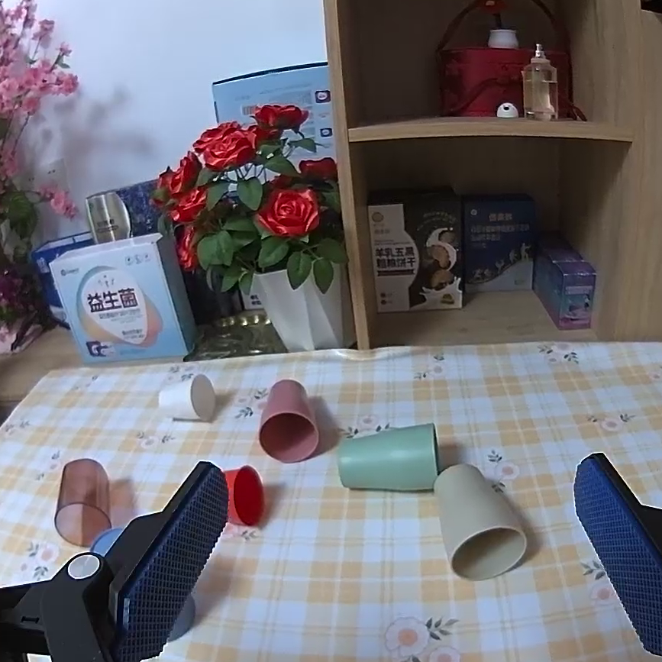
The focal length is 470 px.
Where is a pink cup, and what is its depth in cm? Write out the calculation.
Location: (296, 440)
Edge pixels: (274, 385), (296, 462)
Span in the image = sqrt((296 - 274)^2 + (462 - 385)^2) = 80 px
True span: about 10.2 cm
Depth = focal length * true span / span in the image = 470 * 10.2 / 80 = 59.9 cm
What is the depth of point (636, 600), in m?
0.075
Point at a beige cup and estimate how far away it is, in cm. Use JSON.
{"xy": [482, 530], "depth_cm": 37.5}
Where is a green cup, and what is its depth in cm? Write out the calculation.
Location: (394, 457)
Edge pixels: (338, 465), (437, 456)
Span in the image = sqrt((437 - 338)^2 + (465 - 456)^2) = 99 px
True span: about 10.7 cm
Depth = focal length * true span / span in the image = 470 * 10.7 / 99 = 50.8 cm
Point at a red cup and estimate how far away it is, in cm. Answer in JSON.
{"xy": [245, 492], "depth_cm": 47.9}
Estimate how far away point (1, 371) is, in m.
0.886
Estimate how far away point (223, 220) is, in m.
0.611
